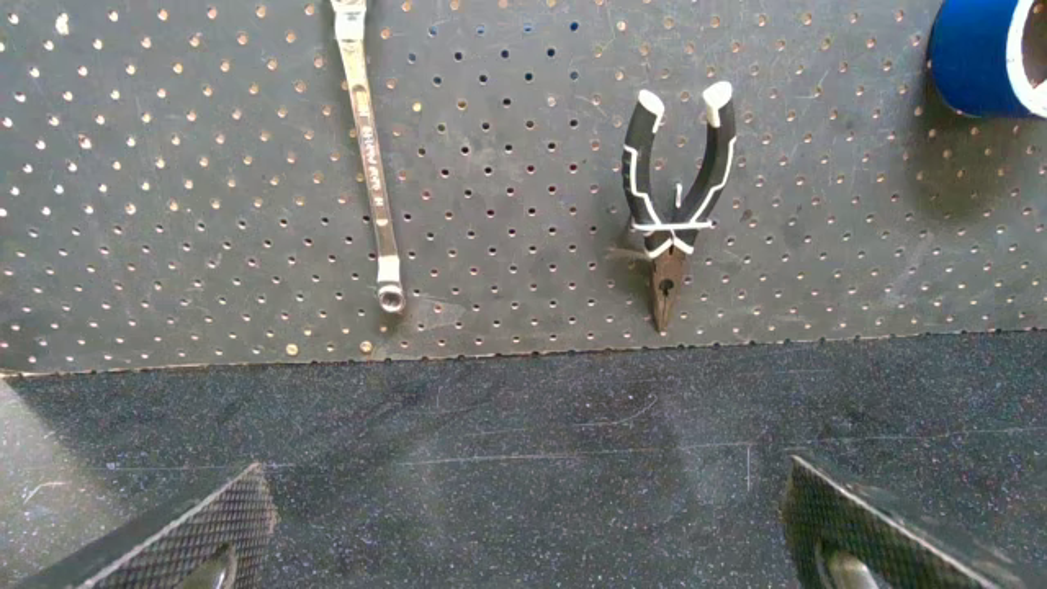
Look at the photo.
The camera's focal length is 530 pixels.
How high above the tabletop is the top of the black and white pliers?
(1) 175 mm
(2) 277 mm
(1)
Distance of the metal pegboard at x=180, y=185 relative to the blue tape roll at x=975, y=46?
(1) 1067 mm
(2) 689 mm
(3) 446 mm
(3)
